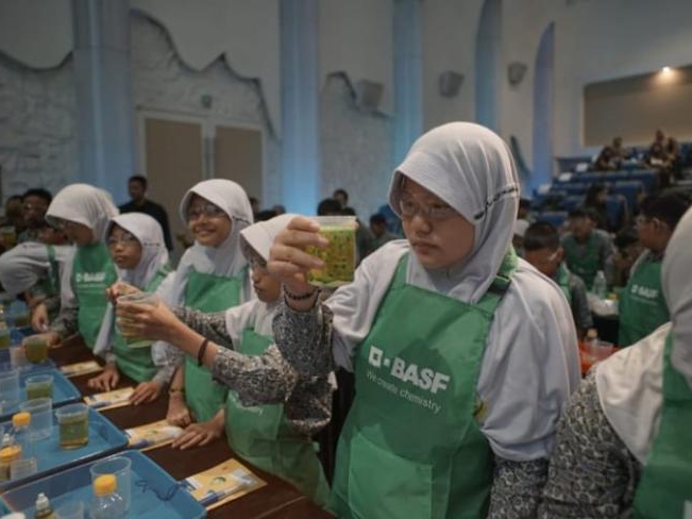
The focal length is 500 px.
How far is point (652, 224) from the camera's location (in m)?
3.21

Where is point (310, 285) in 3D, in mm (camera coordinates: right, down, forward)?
(-86, 64, 1229)

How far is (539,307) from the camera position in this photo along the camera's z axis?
1.12 metres

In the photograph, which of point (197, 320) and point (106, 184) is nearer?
point (197, 320)

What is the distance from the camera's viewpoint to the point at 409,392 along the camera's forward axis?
1210mm

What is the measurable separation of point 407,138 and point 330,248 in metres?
10.5

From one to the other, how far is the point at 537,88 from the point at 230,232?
16495 mm

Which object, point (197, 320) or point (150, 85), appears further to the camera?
point (150, 85)

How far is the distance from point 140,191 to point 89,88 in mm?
1707

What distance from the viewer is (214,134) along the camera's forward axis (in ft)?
27.6

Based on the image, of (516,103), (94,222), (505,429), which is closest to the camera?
(505,429)

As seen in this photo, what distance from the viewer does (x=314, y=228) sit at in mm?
1158

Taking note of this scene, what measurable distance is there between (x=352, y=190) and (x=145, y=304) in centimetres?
935

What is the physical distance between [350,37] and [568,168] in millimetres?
9745

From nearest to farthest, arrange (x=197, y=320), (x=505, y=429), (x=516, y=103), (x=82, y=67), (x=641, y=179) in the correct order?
(x=505, y=429) < (x=197, y=320) < (x=82, y=67) < (x=641, y=179) < (x=516, y=103)

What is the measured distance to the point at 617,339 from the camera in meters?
3.85

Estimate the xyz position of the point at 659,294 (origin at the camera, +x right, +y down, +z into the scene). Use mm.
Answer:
(2030, 224, 3181)

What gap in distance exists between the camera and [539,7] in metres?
15.5

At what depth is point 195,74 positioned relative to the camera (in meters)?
8.11

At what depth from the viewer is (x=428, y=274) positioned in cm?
129

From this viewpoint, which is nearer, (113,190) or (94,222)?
(94,222)

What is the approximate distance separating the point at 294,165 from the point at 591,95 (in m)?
12.2

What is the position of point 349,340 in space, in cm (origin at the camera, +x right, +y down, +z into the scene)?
(1, 22, 134)
